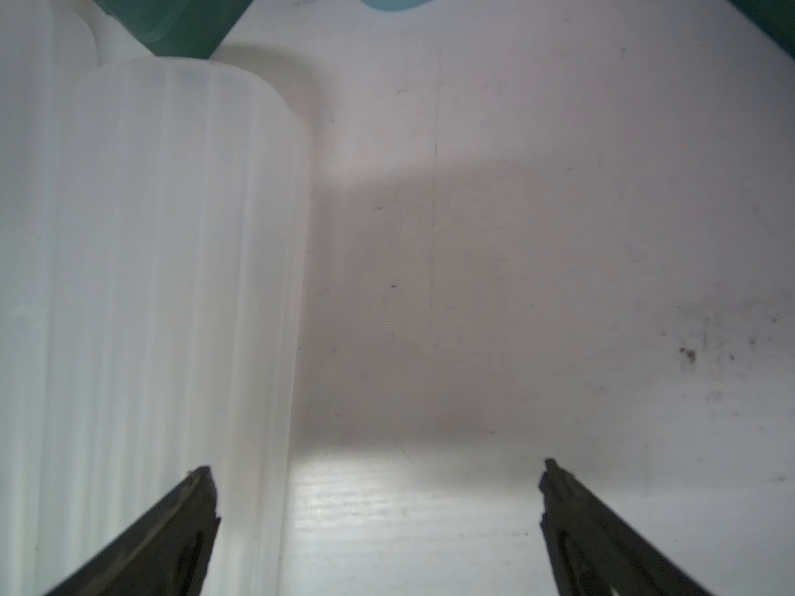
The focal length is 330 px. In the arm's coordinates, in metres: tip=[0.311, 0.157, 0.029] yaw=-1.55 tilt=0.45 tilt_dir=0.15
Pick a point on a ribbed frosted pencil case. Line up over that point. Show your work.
Ribbed frosted pencil case: pixel (177, 247)
Where the gripper would land: (376, 448)
Error right in the image ≈ -0.070 m
Error up in the image ≈ 0.065 m
Image right, in the arm's axes = (cos(yaw), sin(yaw)) = (cos(-1.55), sin(-1.55)) = (0.021, -1.000)
Image up, in the arm's axes = (-sin(yaw), cos(yaw)) = (1.000, 0.021)
Move = error right × image right + error up × image up = -0.070 × (0.021, -1.000) + 0.065 × (1.000, 0.021) = (0.064, 0.071) m
Target = tip + move = (0.311, 0.157) + (0.064, 0.071) = (0.375, 0.228) m
Length of the move = √(0.064² + 0.071²) = 0.096 m
Lined up already (within 0.02 m)? 0.096 ≥ 0.02, so no
